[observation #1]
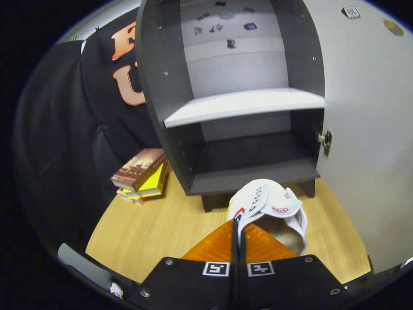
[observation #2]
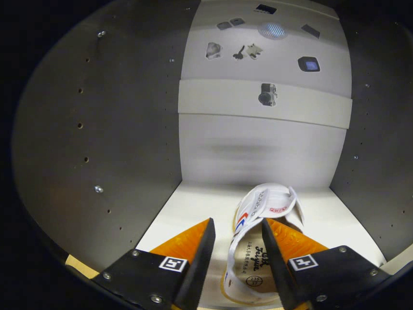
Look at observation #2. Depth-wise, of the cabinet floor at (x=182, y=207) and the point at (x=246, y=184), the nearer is the cabinet floor at (x=182, y=207).
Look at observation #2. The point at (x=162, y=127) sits 9.3 in from the camera.
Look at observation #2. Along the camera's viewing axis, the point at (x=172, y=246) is 3.7 in out.
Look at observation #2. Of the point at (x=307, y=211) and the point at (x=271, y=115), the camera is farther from the point at (x=271, y=115).
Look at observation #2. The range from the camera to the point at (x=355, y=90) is 6.8 in.
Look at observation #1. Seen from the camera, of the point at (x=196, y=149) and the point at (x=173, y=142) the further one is the point at (x=196, y=149).
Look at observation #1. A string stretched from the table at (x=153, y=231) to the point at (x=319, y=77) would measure 24.7 in.
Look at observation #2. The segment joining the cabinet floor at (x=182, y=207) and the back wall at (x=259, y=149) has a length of 7.2 in.
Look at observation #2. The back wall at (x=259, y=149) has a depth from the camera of 11.0 in.
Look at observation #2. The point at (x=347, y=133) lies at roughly 8.6 in from the camera.
